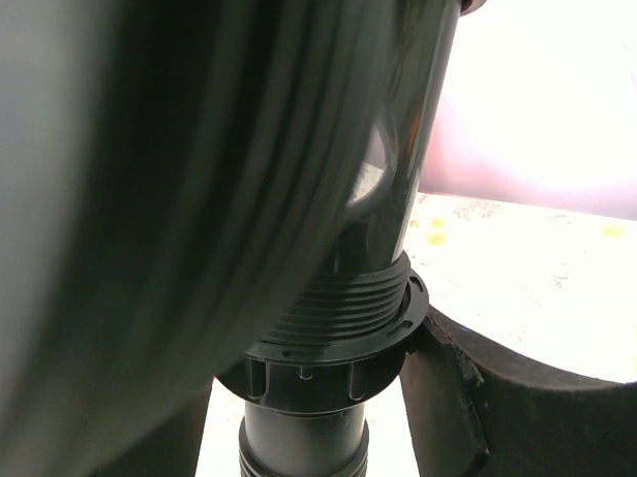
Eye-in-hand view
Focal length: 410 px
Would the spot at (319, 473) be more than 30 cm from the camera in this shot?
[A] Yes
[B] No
[B]
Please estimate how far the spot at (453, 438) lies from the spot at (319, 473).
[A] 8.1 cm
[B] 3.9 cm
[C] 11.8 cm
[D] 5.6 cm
[D]
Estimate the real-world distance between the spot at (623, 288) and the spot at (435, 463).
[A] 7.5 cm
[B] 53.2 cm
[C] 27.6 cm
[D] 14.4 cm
[B]
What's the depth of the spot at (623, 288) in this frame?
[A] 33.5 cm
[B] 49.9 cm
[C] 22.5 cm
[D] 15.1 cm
[B]
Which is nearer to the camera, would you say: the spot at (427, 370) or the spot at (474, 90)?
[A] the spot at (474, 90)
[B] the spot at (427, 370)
[B]
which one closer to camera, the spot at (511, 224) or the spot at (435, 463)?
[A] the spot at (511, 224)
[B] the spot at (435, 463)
[B]
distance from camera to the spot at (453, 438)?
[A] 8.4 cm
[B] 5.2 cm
[A]
